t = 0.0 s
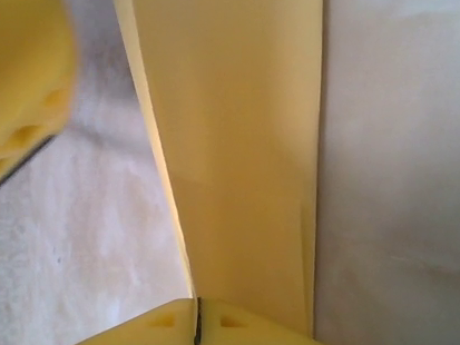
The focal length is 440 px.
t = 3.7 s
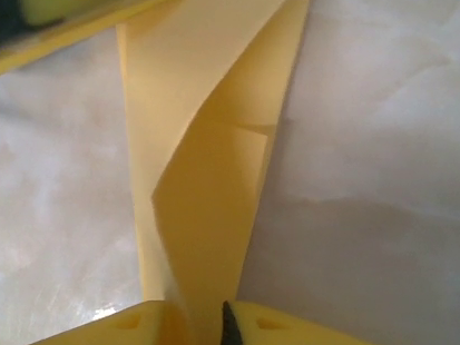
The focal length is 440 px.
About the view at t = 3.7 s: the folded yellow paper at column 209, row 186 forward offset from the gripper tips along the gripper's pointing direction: 1.5 cm
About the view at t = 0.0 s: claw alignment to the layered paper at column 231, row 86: 0.7 cm to the right, 4.4 cm up
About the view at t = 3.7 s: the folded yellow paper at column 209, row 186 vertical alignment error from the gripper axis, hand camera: 2.5 cm up
